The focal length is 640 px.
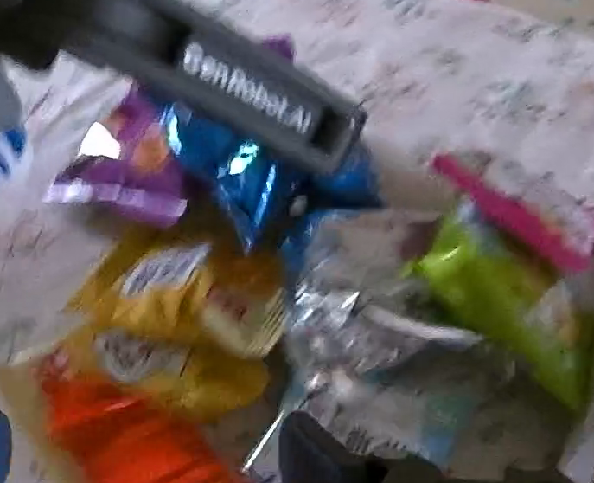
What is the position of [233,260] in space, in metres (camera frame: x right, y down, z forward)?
(-0.025, 0.008, 0.253)

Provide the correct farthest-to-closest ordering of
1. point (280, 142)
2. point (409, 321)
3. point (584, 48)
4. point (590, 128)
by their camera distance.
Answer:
1. point (584, 48)
2. point (590, 128)
3. point (409, 321)
4. point (280, 142)

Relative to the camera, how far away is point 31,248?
0.286 meters

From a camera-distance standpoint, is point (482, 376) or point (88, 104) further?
point (88, 104)

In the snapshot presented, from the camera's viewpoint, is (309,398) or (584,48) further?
(584,48)

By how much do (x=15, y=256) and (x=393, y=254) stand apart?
6.88 inches

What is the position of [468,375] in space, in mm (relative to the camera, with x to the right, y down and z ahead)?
(65, 48, 231)

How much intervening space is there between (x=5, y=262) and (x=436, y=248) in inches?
7.70

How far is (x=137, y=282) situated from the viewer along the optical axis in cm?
25.5

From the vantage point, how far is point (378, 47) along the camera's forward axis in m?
0.377

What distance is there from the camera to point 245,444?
0.725ft

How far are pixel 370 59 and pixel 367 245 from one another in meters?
0.178

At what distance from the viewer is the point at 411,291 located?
0.728 ft

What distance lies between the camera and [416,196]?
29.7 cm

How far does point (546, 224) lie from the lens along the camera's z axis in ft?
0.735

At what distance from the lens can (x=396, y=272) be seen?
0.743ft

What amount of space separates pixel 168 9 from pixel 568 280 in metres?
0.189

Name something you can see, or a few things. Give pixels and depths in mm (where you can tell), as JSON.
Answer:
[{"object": "green packet", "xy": [514, 304], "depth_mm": 205}, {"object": "orange packet", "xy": [170, 478]}, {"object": "blue packet", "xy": [239, 166], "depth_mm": 225}]
